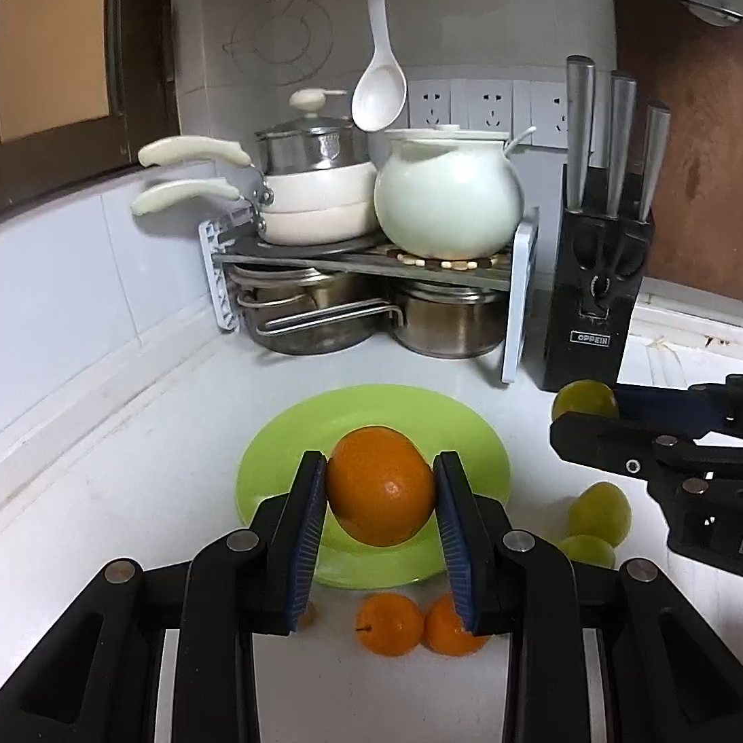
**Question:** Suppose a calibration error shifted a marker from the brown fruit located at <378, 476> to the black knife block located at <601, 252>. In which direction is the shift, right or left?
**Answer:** right

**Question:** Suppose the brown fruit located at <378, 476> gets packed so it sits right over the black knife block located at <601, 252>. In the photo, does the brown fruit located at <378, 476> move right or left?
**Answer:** right

